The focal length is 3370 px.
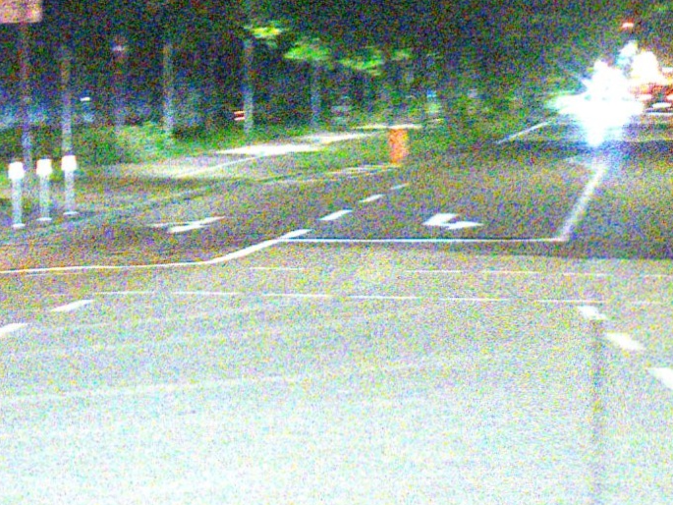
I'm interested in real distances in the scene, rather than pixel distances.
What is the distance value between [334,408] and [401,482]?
3.41 meters

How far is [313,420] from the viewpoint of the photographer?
16599mm

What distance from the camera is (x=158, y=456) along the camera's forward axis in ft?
48.7

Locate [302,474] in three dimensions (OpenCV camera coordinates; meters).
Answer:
(-0.15, 0.92, 14.15)

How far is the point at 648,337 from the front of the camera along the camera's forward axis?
22991mm

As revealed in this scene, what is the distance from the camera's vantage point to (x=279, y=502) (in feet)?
43.3

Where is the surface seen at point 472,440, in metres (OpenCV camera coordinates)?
(0.63, 0.86, 15.66)

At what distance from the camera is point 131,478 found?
1392 cm

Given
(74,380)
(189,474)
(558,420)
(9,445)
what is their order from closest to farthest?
1. (189,474)
2. (9,445)
3. (558,420)
4. (74,380)

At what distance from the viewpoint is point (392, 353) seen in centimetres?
2123

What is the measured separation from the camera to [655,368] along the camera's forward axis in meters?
20.2

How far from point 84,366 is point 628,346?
4073 mm

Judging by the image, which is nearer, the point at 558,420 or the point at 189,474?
the point at 189,474

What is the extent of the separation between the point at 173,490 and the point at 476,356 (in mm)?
7675

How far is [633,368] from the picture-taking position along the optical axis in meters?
20.2

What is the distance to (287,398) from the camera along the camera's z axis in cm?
1782

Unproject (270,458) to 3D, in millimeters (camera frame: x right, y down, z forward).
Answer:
(-291, 898, 14862)

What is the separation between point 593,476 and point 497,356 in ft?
22.1

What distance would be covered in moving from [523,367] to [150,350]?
2.41 m

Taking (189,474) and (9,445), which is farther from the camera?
(9,445)

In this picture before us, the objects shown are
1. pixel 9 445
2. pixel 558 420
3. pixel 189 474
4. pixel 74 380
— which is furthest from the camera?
pixel 74 380

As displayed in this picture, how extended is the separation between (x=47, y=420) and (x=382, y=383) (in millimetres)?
2937

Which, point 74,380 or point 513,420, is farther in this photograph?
point 74,380
